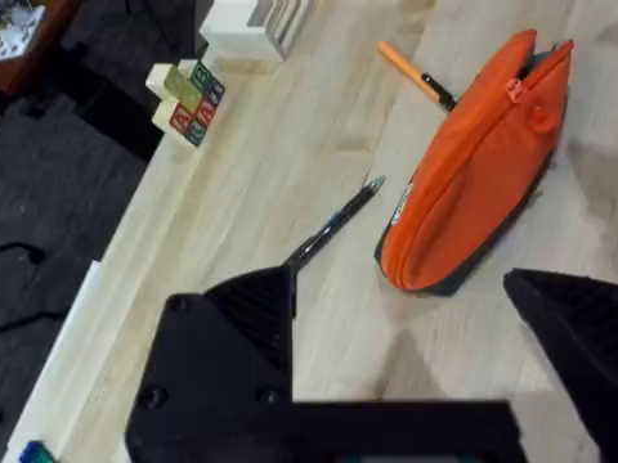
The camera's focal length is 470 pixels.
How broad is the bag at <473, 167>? 9.2 centimetres
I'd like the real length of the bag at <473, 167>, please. 21.3 centimetres
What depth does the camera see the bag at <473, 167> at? 34.4 centimetres
